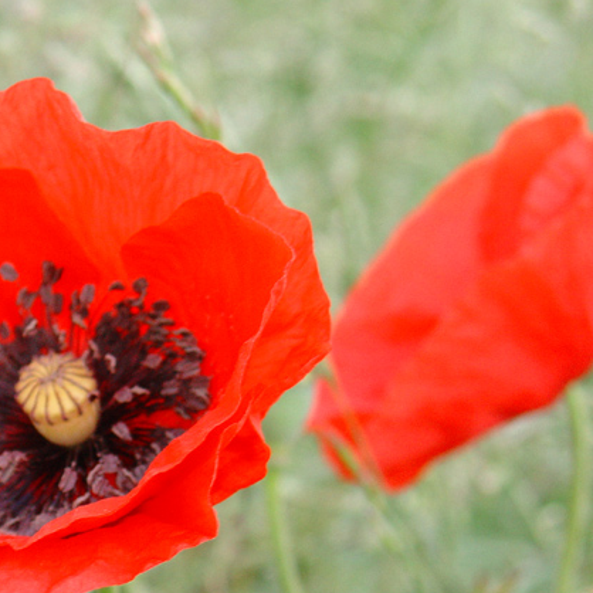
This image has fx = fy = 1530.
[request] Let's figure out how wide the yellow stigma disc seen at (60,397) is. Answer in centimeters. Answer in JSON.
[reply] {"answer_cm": 0.8}
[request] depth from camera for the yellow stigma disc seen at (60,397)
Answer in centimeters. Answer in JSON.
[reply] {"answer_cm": 16.5}
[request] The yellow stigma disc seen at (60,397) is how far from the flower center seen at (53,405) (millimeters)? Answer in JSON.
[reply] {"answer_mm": 1}
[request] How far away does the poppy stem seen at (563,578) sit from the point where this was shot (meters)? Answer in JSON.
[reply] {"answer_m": 0.175}
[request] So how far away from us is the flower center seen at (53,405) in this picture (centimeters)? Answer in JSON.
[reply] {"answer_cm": 16.5}
